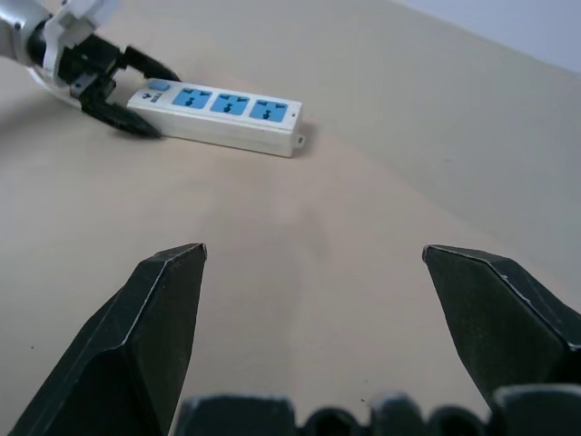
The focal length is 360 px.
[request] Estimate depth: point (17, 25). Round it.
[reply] Somewhere near 0.33 m.
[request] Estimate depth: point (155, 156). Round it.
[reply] Somewhere near 0.36 m.
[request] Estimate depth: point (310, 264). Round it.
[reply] Somewhere near 0.29 m.
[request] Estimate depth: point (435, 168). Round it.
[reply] Somewhere near 0.38 m.
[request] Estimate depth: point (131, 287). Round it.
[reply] Somewhere near 0.07 m.
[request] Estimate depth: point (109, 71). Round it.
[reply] Somewhere near 0.36 m.
